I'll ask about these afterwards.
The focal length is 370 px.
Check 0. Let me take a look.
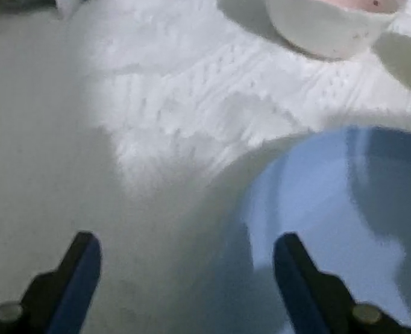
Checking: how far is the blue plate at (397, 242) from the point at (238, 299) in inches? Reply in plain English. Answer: Estimated: 3.7 in.
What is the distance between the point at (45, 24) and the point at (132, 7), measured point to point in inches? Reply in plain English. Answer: The distance is about 3.0 in.
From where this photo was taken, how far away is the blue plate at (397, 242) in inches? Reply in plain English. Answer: Approximately 6.5 in.
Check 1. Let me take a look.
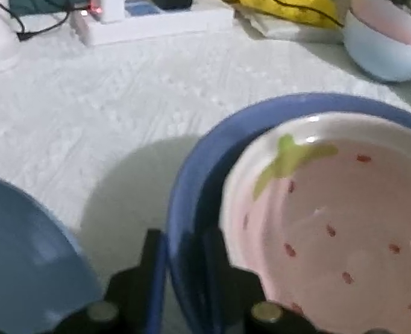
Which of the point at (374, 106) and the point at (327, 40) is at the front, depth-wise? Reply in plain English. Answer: That's the point at (374, 106).
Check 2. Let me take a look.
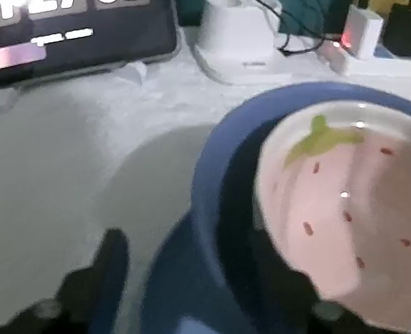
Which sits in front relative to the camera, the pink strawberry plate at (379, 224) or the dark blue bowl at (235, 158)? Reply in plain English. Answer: the dark blue bowl
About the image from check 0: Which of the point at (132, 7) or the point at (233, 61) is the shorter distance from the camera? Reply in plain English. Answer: The point at (233, 61).
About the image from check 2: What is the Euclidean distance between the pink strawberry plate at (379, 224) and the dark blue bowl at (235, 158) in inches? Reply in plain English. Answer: Close to 3.7 in.
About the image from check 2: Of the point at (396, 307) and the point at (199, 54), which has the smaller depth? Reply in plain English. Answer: It looks like the point at (396, 307) is nearer.
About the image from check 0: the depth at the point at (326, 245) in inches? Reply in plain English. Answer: The depth is 6.3 in.
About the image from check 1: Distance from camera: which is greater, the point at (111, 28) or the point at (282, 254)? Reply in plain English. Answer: The point at (111, 28) sits farther back.
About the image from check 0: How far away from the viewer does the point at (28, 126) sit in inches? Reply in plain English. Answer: It's about 7.6 in away.
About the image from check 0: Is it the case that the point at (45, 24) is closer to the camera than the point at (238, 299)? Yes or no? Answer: no
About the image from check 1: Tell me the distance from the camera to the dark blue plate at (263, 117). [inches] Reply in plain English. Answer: 6.9 in or so.
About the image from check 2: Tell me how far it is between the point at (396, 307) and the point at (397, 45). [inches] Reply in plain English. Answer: 16.0 in or so.
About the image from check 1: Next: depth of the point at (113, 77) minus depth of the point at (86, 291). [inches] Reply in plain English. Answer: Estimated 7.4 in.
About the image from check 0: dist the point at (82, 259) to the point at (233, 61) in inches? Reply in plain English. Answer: 7.7 in
